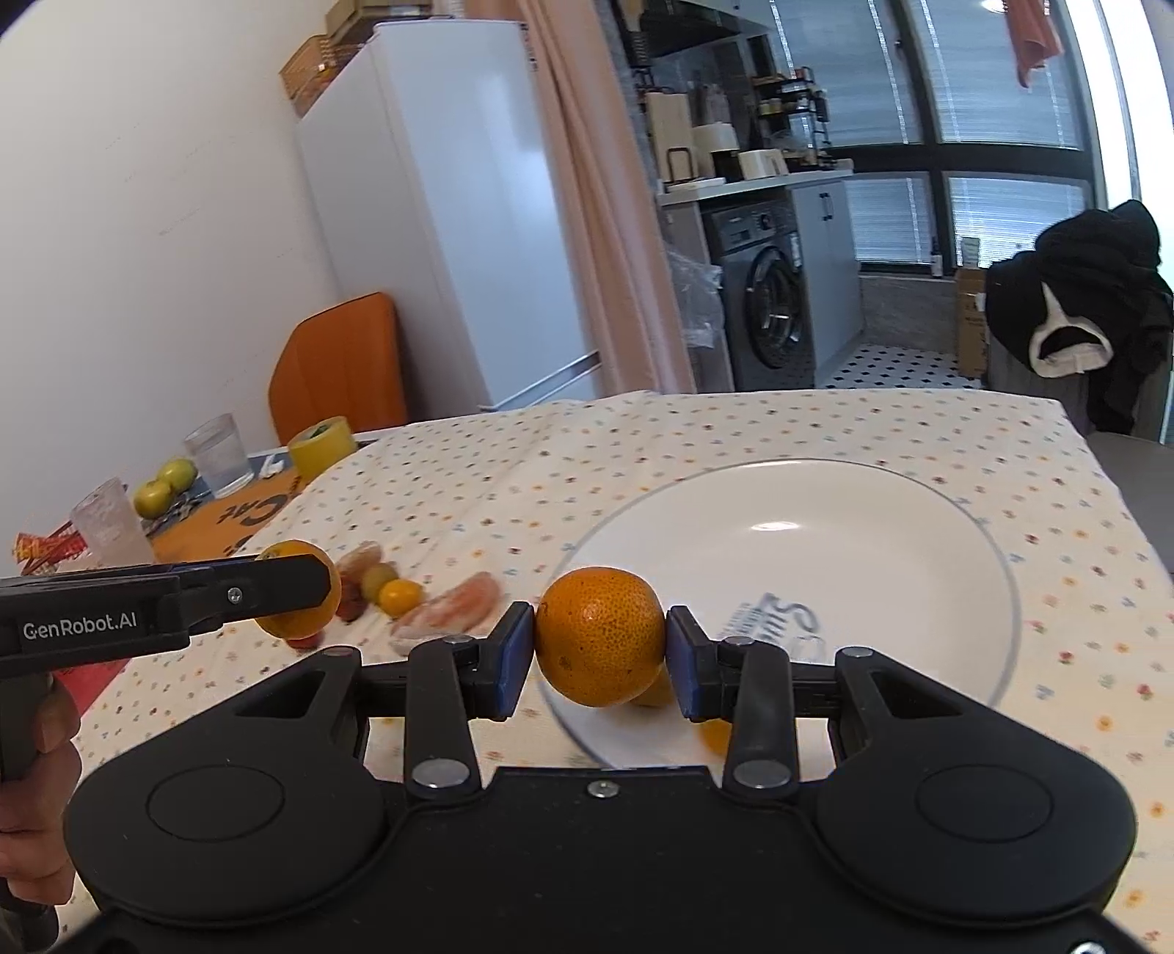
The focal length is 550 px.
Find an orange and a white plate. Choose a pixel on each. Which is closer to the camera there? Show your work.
Orange: pixel (596, 621), depth ≈ 13.1 cm
White plate: pixel (817, 558), depth ≈ 26.4 cm
Depths: 13.1 < 26.4
Closer to the camera: orange
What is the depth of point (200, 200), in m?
0.945
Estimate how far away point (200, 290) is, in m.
1.013
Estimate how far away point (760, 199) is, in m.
1.649
